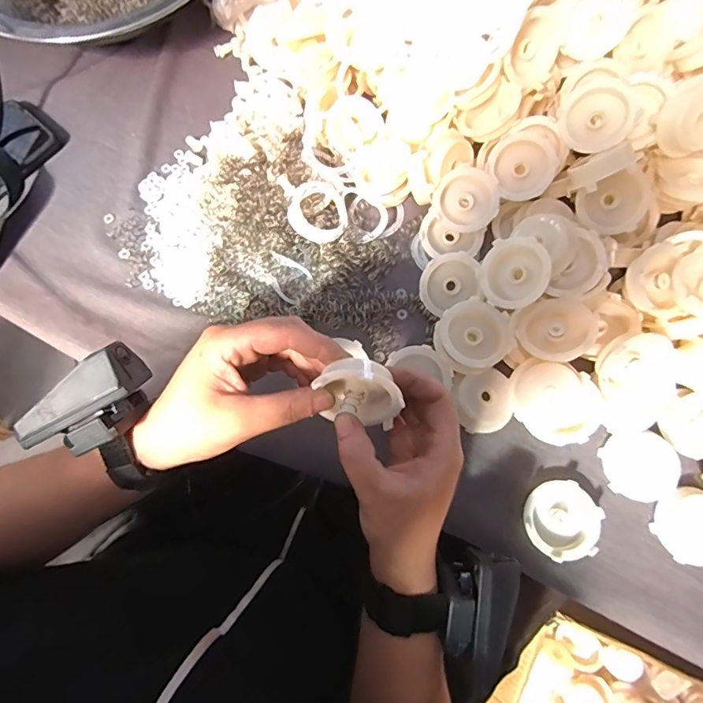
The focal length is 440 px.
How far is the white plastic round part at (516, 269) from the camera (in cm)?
34.6
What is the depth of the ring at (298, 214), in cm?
40.0
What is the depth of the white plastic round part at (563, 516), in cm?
33.3
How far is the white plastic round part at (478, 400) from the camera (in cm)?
35.2
